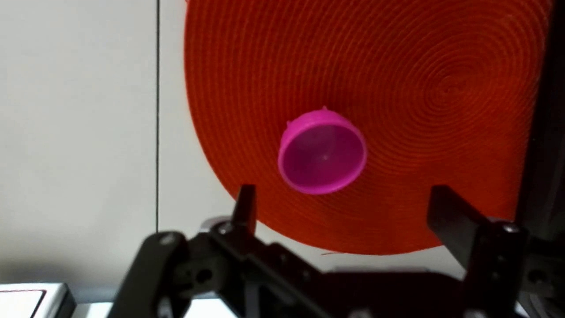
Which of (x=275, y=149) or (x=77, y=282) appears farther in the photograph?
(x=77, y=282)

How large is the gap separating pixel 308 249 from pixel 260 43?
0.206 m

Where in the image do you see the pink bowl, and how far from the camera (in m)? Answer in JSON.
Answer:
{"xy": [322, 152], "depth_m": 0.235}

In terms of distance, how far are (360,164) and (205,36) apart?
127 millimetres

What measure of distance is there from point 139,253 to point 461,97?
23.3cm

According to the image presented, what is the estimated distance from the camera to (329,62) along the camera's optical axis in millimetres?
209

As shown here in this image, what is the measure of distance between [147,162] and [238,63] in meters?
0.104

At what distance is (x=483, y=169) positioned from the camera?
28.1 cm

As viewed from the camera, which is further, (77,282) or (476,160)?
(77,282)

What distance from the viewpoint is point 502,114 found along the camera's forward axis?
0.816 ft

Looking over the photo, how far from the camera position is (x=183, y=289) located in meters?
0.109

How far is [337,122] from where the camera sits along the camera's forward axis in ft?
0.685

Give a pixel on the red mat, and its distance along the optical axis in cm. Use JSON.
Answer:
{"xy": [441, 133], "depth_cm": 25.3}

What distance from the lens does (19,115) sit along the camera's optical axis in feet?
0.689

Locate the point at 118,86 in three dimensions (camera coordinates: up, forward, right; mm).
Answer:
(47, 207, -105)

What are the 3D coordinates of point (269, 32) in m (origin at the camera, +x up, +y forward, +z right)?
(0.076, 0.195, -0.008)

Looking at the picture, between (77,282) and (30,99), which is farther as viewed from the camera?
(77,282)

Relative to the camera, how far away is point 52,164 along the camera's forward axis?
23.3cm

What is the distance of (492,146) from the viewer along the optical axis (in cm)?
26.7
